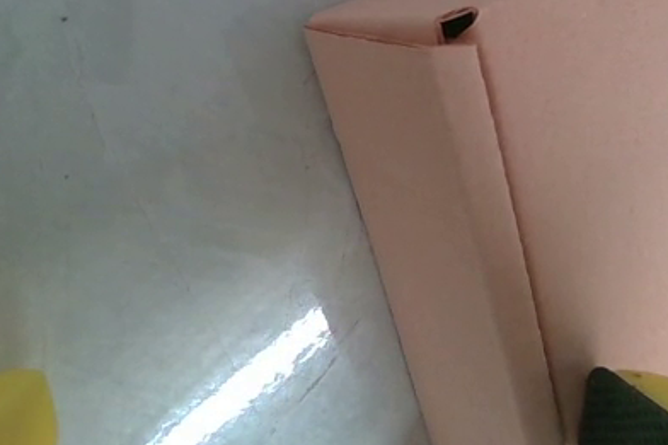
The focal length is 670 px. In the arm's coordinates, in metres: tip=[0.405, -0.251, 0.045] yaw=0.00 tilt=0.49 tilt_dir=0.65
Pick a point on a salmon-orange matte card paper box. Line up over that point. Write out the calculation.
Salmon-orange matte card paper box: at (604, 120)
Where the gripper would land: (262, 333)
Offset right in the picture ≈ 0.032 m
Offset up in the picture ≈ 0.040 m
Picture right, in the arm's axes = (cos(yaw), sin(yaw)) = (cos(0.00), sin(0.00)) = (1.000, 0.000)
Picture up, in the arm's axes = (-sin(yaw), cos(yaw)) = (0.000, 1.000)
Move = offset right · picture right + offset up · picture up = 0.032 · (1.000, 0.000) + 0.040 · (0.000, 1.000) = (0.032, 0.040) m
Goal = tip + move = (0.405, -0.251) + (0.032, 0.040) = (0.437, -0.211) m
Distance to move = √(0.032² + 0.040²) = 0.051 m
Lined up before moving (within 0.02 m)? 0.051 ≥ 0.02, so no
